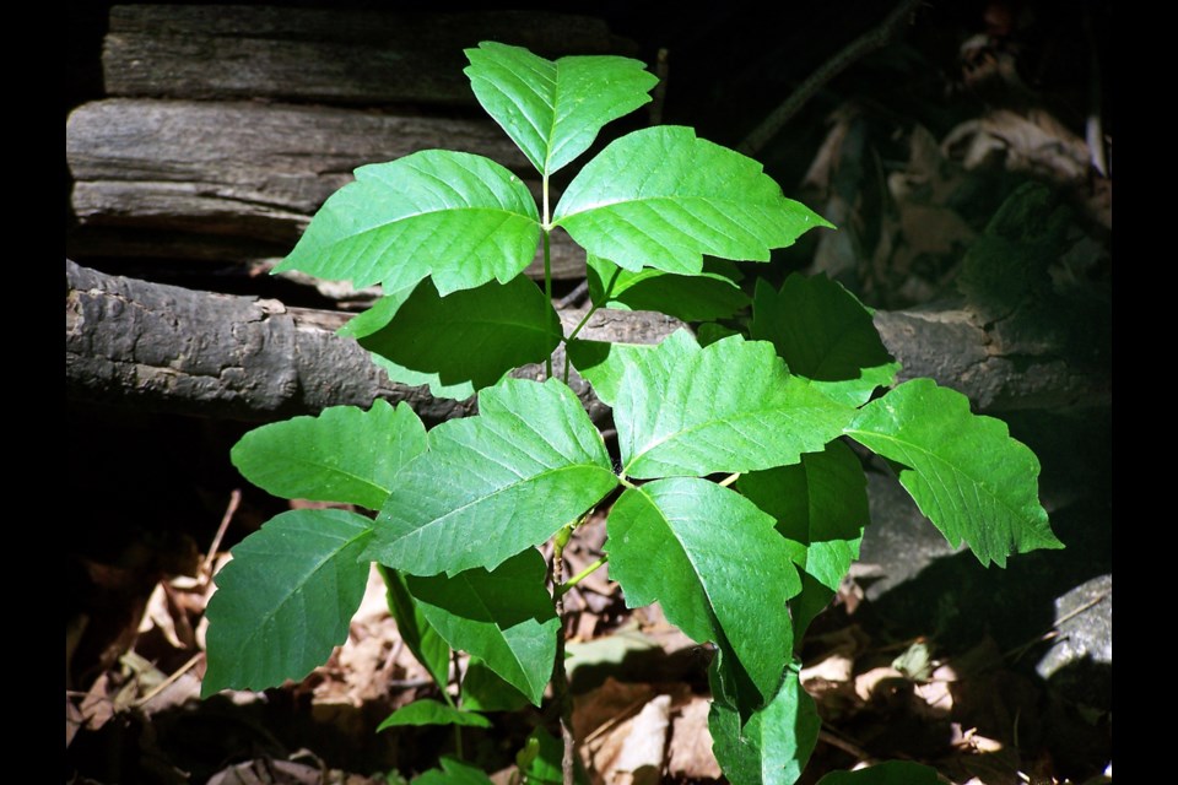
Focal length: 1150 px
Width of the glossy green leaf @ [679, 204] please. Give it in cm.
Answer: 4.9 centimetres.
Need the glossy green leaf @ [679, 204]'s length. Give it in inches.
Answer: 3.6 inches.
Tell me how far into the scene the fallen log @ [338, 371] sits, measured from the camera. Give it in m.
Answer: 0.531 metres.
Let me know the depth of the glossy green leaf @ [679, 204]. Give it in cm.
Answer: 39.3 centimetres.
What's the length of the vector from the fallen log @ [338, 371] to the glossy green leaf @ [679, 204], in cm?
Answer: 20.9 centimetres.
